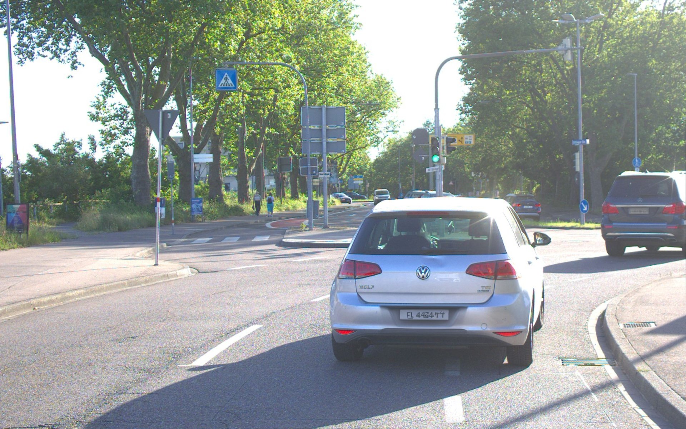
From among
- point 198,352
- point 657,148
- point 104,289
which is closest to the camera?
point 198,352

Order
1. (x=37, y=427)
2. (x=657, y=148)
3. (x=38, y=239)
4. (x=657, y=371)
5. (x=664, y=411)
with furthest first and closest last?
(x=657, y=148)
(x=38, y=239)
(x=657, y=371)
(x=664, y=411)
(x=37, y=427)

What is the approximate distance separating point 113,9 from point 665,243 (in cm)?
3183

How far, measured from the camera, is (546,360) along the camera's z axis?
36.4 ft

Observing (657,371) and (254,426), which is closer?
(254,426)

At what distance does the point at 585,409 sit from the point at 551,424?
2.17 feet

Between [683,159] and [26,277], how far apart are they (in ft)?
209

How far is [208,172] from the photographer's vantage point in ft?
233

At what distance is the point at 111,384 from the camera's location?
9.83m

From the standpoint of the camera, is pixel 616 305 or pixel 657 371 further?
pixel 616 305

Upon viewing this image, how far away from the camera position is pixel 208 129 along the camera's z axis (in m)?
70.4

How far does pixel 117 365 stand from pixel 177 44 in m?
49.3

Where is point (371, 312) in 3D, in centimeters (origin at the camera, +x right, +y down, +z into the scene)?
(24, 81, 983)

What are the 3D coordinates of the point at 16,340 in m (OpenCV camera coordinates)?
(-3.49, 1.39, 13.19)

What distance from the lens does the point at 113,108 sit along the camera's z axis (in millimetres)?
60030

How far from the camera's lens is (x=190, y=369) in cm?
1059

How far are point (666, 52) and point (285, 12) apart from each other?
31.0 m

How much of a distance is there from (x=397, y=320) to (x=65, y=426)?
9.53 feet

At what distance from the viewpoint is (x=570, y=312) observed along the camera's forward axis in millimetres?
14965

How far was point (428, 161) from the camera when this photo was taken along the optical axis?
4146cm

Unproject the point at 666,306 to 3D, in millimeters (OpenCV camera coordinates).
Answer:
(3848, 1132, 14465)

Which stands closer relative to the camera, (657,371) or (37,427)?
(37,427)

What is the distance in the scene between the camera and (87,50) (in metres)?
72.3
